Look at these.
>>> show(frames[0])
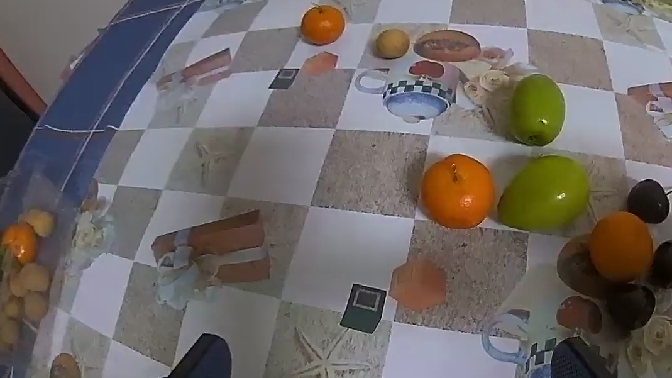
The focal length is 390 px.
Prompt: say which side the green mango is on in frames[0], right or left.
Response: right

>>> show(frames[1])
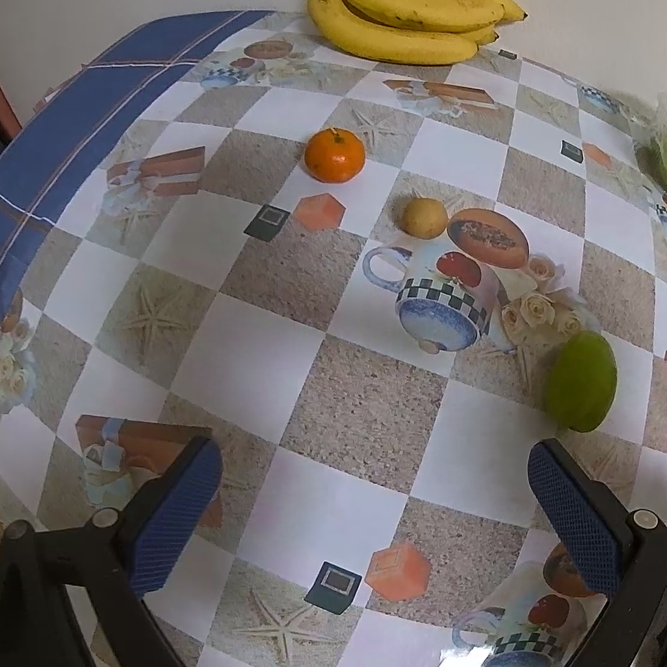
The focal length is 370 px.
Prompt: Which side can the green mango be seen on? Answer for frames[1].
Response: right

